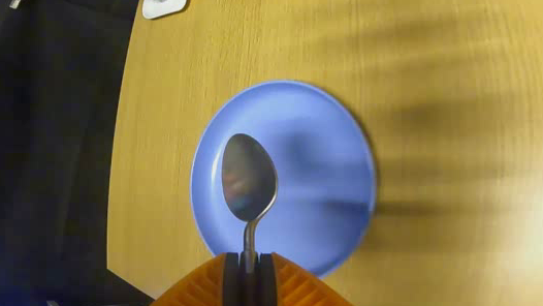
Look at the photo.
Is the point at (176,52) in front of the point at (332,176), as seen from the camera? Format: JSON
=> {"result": false}
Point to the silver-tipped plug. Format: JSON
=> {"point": null}
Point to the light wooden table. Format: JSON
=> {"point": [513, 81]}
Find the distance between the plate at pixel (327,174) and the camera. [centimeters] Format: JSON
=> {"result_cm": 29.0}
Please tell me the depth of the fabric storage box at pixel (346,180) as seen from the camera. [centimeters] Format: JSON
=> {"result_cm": null}
